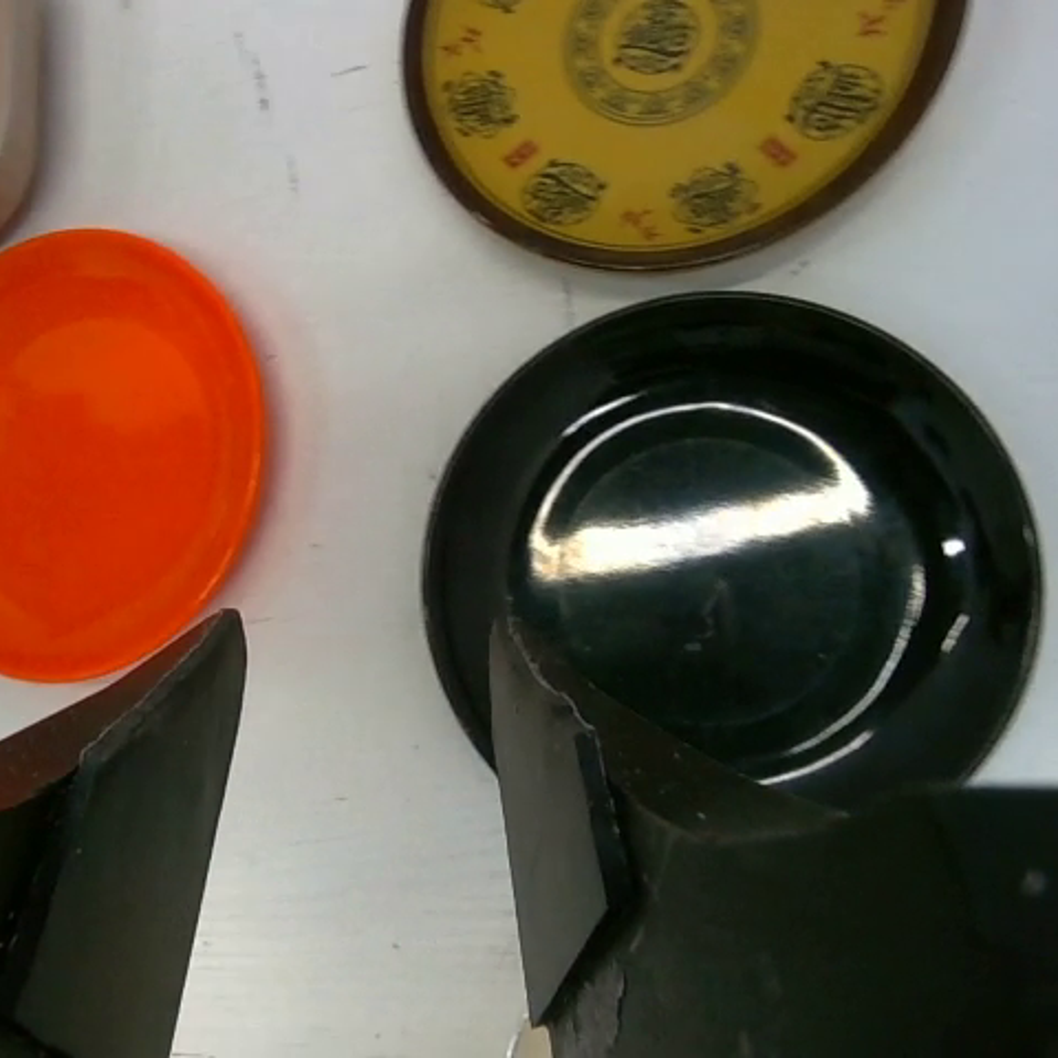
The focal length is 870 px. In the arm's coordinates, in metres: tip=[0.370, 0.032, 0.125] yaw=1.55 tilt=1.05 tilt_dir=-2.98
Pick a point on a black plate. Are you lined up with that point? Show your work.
Black plate: pixel (754, 530)
Where the gripper would land, going straight down: (494, 646)
Error right in the image ≈ 0.071 m
Error up in the image ≈ 0.031 m
Image right, in the arm's axes = (cos(yaw), sin(yaw)) = (cos(1.55), sin(1.55)) = (0.021, 1.000)
Image up, in the arm's axes = (-sin(yaw), cos(yaw)) = (-1.000, 0.021)
Move = error right · image right + error up · image up = 0.071 · (0.021, 1.000) + 0.031 · (-1.000, 0.021) = (-0.030, 0.072) m
Goal = tip + move = (0.370, 0.032) + (-0.030, 0.072) = (0.340, 0.104) m
Distance to move = √((-0.030)² + 0.072²) = 0.078 m
Lined up (within 0.02 m)? 0.078 ≥ 0.02, so no
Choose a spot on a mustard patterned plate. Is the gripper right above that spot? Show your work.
Mustard patterned plate: pixel (677, 111)
Where the gripper would land, going straight down: (494, 646)
Error right in the image ≈ 0.057 m
Error up in the image ≈ 0.154 m
Image right, in the arm's axes = (cos(yaw), sin(yaw)) = (cos(1.55), sin(1.55)) = (0.021, 1.000)
Image up, in the arm's axes = (-sin(yaw), cos(yaw)) = (-1.000, 0.021)
Move = error right · image right + error up · image up = 0.057 · (0.021, 1.000) + 0.154 · (-1.000, 0.021) = (-0.153, 0.060) m
Goal = tip + move = (0.370, 0.032) + (-0.153, 0.060) = (0.217, 0.092) m
Distance to move = √((-0.153)² + 0.060²) = 0.164 m
Lined up (within 0.02 m)? 0.164 ≥ 0.02, so no
